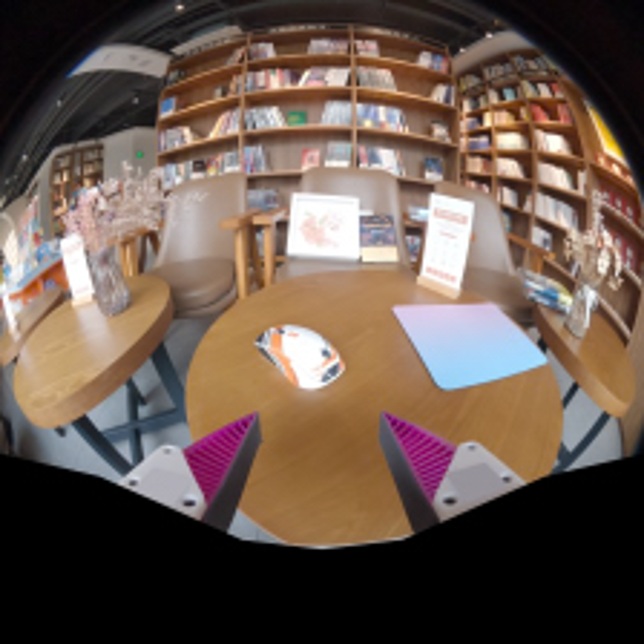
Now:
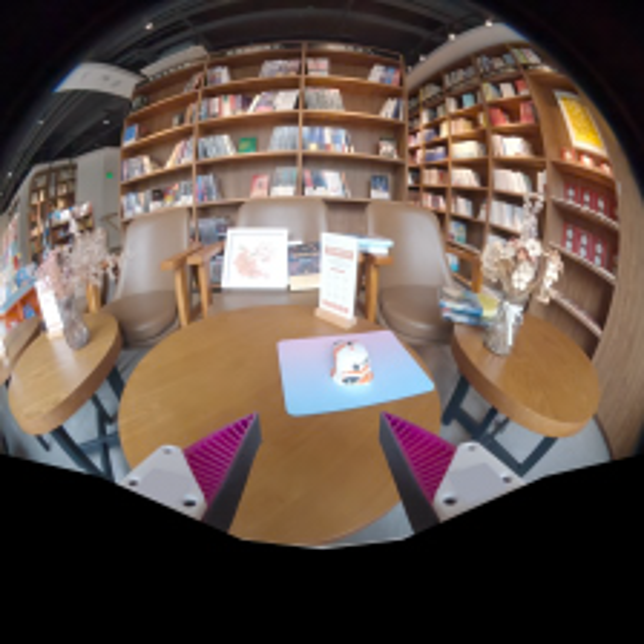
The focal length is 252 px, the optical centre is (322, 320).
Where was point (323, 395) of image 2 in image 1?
[464, 365]
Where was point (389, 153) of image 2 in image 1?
[442, 136]
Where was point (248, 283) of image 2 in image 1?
[316, 251]
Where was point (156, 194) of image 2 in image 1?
[198, 165]
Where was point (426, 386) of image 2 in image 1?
[541, 360]
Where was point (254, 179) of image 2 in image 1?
[305, 153]
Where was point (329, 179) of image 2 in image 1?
[383, 157]
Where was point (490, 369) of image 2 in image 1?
[572, 348]
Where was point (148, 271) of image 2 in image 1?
[196, 237]
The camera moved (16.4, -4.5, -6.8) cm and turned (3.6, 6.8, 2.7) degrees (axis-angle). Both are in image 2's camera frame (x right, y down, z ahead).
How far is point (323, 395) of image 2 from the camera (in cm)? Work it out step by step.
Same point in image 1: (464, 365)
Lens distortion: too large to triangulate
Estimated depth ≈ 39.6 cm
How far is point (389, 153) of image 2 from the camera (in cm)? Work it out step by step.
Same point in image 1: (442, 136)
Lens distortion: too large to triangulate
Estimated depth ≈ 168.3 cm
